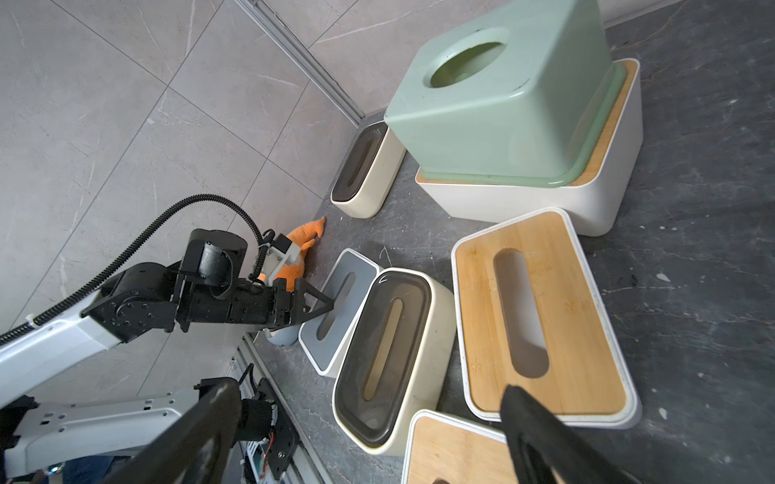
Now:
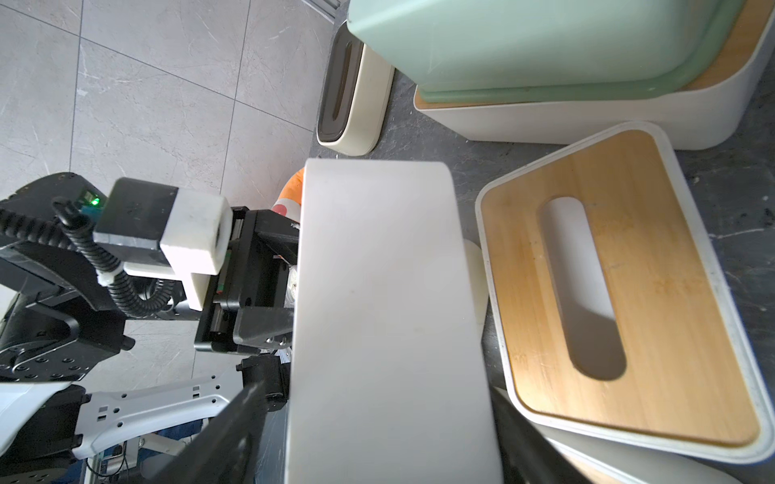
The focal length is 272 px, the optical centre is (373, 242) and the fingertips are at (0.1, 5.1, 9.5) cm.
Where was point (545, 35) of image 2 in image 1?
[497, 143]
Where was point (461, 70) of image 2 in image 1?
[451, 158]
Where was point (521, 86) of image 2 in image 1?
[486, 174]
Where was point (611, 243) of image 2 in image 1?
[539, 279]
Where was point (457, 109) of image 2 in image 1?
[446, 185]
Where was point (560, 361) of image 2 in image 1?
[505, 365]
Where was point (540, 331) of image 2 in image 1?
[491, 344]
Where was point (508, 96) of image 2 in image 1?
[478, 179]
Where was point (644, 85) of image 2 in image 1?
[550, 180]
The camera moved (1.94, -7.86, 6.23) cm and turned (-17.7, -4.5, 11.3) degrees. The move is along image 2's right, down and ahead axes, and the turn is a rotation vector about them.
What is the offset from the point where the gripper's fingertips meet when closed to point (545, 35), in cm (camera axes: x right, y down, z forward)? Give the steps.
In image 1: (497, 143)
Lens distortion: small
With the camera's turn undone = (497, 143) rotated by (17.7, 4.5, -11.3) degrees = (516, -9)
Shift in y = -9 - 35 = -44 px
Pixels from centre = -9 - 242 = -251 px
Depth = (focal length * move down - pixels from centre * move ahead) / shift = (272 * (-7.86) - (-251) * 6.23) / (-44) = (-2137.92 - (-1563.73)) / (-44) = -574.19 / (-44) = 13.0 cm
Right of the camera: about 8.3 cm
Down from the camera: about -9.3 cm
Offset = (right, down, depth) - fingertips = (8.3, -9.3, 13.0) - (0.1, 5.1, 9.5) = (8.2, -14.4, 3.5) cm
Between the fingers? no
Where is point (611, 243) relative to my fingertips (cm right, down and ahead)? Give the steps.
In image 1: (539, 279)
Lens distortion: small
With the camera's turn undone = (539, 279) rotated by (17.7, 4.5, -11.3) degrees = (570, 156)
Shift in y = 156 - 243 = -87 px
Pixels from centre = 156 - 242 = -86 px
Depth = (focal length * move down - pixels from centre * move ahead) / shift = (272 * (-7.86) - (-86) * 6.23) / (-87) = (-2137.92 - (-535.78)) / (-87) = -1602.14 / (-87) = 18.4 cm
Right of the camera = (x - centre x) * depth / focal length = (611 - 373) * 18.4 / 272 = 16.1 cm
Down from the camera = (y - centre y) * depth / focal length = (243 - 242) * 18.4 / 272 = 0.1 cm
Offset = (right, down, depth) - fingertips = (16.1, 0.1, 18.4) - (0.1, 5.1, 9.5) = (16.0, -5.0, 8.9) cm
Between the fingers? no
